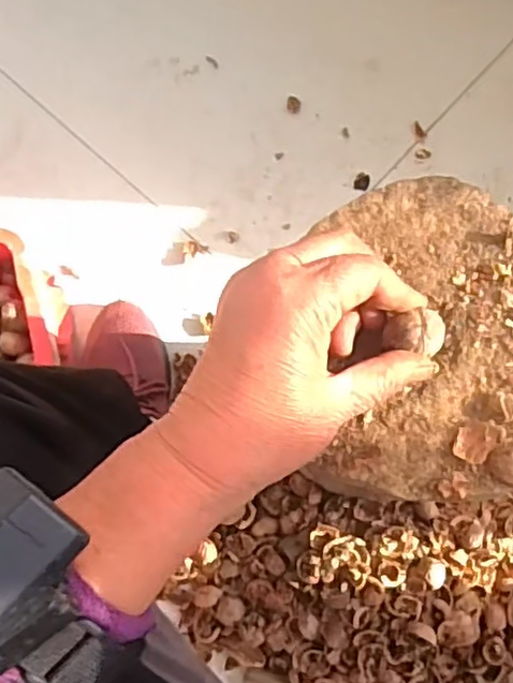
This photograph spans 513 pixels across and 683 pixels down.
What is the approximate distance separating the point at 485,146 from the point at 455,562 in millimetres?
491

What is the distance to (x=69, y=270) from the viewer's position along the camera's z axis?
2.640 ft

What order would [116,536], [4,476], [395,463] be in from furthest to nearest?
[395,463]
[116,536]
[4,476]

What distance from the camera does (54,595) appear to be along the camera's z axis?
226 mm

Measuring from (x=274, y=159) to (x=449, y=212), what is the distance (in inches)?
20.38

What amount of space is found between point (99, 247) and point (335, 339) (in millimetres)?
552

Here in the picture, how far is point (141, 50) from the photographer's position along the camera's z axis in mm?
857

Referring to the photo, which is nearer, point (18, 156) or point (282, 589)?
point (282, 589)

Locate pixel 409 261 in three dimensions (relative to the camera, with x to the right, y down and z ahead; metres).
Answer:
(0.076, -0.039, 0.327)

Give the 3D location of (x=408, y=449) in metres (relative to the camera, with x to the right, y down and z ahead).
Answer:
(0.071, 0.050, 0.302)

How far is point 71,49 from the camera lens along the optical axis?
862mm

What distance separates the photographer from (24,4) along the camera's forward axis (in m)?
0.877

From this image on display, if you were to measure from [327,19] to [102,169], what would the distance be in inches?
13.18

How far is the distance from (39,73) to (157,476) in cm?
73.3

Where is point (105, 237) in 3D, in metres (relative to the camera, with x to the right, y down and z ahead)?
(-0.164, -0.114, 0.805)

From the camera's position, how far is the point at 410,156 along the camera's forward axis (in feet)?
2.640

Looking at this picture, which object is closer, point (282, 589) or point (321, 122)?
point (282, 589)

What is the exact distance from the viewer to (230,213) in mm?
805

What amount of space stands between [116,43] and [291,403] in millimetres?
729

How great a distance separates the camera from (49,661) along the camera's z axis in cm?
24.1

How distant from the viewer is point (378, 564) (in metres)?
0.642

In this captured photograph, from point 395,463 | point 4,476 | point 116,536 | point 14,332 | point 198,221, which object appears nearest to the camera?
point 4,476
